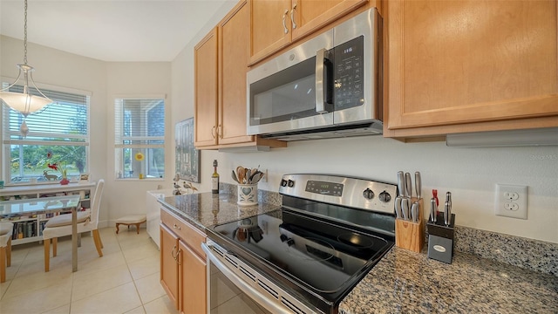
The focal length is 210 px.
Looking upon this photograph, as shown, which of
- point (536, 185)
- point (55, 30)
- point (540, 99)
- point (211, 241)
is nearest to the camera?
point (540, 99)

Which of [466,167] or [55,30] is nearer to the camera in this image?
[466,167]

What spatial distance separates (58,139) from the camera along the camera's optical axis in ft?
10.8

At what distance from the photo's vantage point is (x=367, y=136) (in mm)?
1096

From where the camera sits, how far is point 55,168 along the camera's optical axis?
321 centimetres

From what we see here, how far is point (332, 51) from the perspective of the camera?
0.86 meters

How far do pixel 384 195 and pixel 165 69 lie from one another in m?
4.12

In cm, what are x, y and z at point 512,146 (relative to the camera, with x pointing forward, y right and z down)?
(73, 83, -4)

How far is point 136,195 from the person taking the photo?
3693mm

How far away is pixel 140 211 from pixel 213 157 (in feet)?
7.76

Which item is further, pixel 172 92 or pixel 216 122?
pixel 172 92

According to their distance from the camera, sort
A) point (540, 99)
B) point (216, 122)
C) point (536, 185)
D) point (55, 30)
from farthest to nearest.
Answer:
point (55, 30) > point (216, 122) > point (536, 185) > point (540, 99)

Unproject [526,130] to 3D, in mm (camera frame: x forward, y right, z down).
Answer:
(605, 728, -78)

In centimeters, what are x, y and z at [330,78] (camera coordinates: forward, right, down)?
(86, 22, -33)

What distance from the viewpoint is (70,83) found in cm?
334

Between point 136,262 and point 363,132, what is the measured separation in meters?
2.92

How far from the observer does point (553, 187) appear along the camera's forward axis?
0.67 meters

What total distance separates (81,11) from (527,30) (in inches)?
146

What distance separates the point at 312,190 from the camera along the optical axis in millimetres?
1256

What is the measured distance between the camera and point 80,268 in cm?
231

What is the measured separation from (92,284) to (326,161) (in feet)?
8.44

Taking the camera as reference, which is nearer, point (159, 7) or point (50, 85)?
point (159, 7)

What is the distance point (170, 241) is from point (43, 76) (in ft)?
12.0
